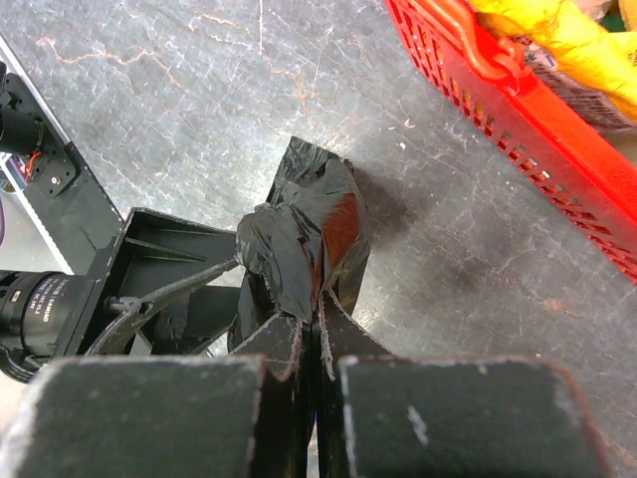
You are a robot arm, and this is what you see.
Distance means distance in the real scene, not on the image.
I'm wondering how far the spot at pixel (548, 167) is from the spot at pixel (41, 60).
683 mm

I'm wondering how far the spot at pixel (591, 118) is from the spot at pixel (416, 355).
295 mm

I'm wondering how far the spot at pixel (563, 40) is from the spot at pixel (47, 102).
658 mm

